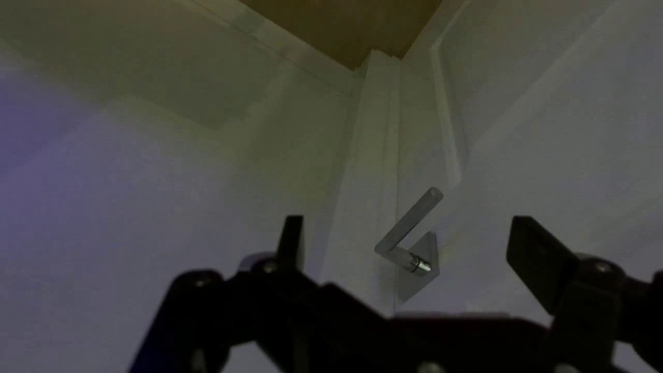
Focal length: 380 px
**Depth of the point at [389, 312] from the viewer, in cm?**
Estimated at 50.9 cm.

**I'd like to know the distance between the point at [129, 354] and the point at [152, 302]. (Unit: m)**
That's roughly 0.068 m.

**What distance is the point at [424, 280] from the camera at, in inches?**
The camera is 19.4 in from the point at [424, 280].

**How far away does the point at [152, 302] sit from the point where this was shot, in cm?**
Approximately 48.6 cm.

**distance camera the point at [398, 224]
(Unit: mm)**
It's 459 mm away.

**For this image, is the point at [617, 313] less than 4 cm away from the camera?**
no

